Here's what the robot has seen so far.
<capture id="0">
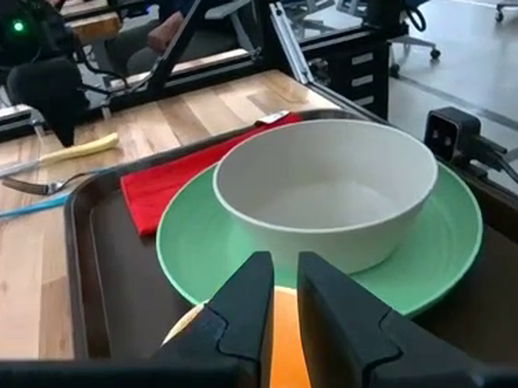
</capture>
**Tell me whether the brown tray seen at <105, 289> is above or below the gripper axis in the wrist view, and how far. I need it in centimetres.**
Looks like 14.9 centimetres down.

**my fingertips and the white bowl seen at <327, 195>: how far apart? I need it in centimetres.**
32.2 centimetres away.

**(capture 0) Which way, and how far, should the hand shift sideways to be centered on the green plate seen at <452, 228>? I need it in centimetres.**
14.8 centimetres to the right.

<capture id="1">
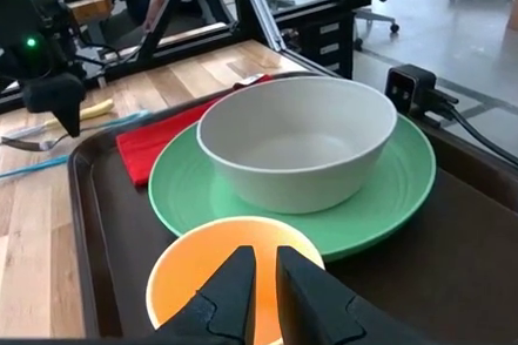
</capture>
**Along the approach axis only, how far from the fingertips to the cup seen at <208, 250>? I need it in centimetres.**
That'd be 9.9 centimetres.

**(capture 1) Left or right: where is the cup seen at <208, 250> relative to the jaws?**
The answer is left.

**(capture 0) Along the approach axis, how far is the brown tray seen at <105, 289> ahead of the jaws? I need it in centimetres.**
That'd be 23.5 centimetres.

